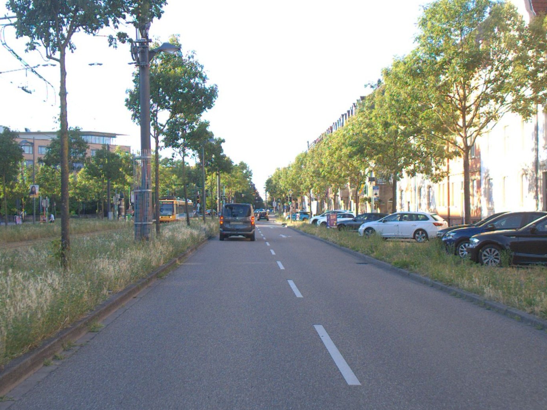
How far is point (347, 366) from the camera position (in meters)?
6.39

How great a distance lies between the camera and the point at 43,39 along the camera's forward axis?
11874 mm

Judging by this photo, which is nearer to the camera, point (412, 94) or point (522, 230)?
point (522, 230)

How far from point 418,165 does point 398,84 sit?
11.1 metres

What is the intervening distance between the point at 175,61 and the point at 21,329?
62.8ft

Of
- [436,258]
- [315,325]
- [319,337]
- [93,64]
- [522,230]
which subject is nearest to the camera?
[319,337]

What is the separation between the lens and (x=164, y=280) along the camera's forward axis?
46.2 ft

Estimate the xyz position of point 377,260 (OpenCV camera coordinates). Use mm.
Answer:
(3258, 1649, 20334)

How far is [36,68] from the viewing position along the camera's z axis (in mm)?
19138

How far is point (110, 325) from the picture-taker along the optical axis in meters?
8.36

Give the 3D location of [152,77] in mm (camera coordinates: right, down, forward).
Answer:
(-4515, -4526, 23721)

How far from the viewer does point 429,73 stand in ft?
77.7

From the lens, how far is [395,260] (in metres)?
18.7

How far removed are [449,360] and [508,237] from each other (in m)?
9.94

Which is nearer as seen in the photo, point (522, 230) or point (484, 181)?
point (522, 230)

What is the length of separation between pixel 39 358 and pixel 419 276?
35.2 ft

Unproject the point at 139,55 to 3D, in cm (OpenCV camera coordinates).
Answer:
(-395, -420, 1876)

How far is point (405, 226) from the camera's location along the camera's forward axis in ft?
103

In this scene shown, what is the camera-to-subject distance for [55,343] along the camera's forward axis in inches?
264

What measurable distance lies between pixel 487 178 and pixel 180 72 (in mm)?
29777

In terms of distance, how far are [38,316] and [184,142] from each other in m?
31.8

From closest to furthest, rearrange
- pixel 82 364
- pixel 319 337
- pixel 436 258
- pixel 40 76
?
pixel 82 364
pixel 319 337
pixel 436 258
pixel 40 76

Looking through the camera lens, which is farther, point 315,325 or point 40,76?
point 40,76
